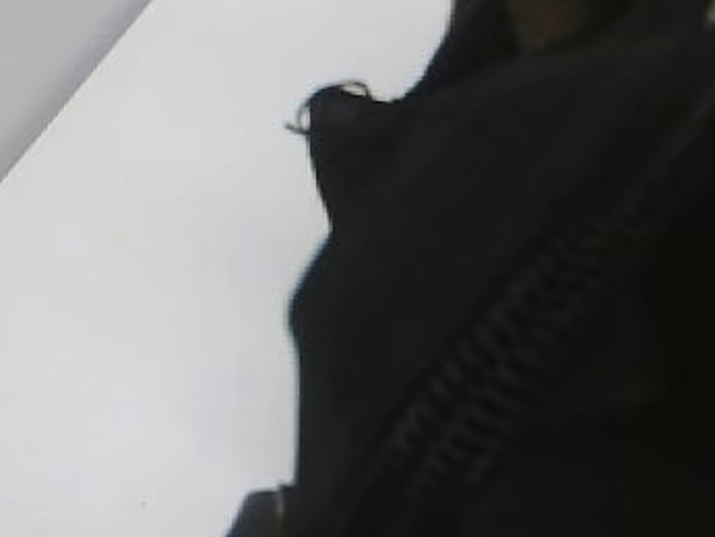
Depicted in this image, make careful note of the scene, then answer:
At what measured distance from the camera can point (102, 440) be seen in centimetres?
36.4

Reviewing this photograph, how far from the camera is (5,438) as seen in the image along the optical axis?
38.6 cm

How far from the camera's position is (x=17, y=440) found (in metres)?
0.382

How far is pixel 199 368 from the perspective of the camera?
0.362 metres

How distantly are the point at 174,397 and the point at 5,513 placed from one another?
7.6 centimetres

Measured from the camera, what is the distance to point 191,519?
0.329 metres

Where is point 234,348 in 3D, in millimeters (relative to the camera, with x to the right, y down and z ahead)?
(-44, 29, 362)

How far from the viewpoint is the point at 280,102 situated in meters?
0.432

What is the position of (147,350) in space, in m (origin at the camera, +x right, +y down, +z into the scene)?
(-0.079, 0.031, 0.378)

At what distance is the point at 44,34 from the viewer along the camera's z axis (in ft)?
1.655

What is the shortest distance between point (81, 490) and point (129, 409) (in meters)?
0.033

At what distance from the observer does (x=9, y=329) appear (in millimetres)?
421
